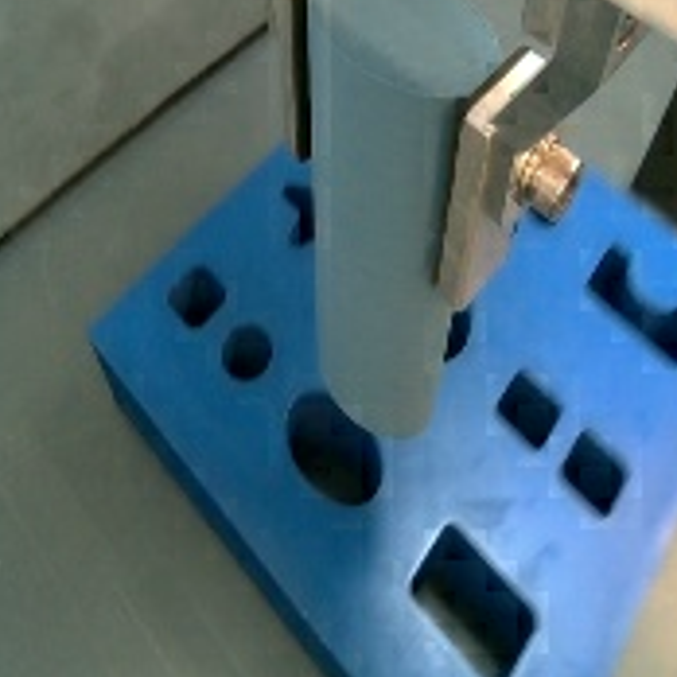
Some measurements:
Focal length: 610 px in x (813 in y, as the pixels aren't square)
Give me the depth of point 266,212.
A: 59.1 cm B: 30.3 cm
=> B: 30.3 cm
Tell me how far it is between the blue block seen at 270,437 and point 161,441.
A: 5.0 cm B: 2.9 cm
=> A: 5.0 cm
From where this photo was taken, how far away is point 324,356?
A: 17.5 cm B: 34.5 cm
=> A: 17.5 cm
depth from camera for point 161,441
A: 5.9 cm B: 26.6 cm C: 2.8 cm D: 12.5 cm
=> B: 26.6 cm
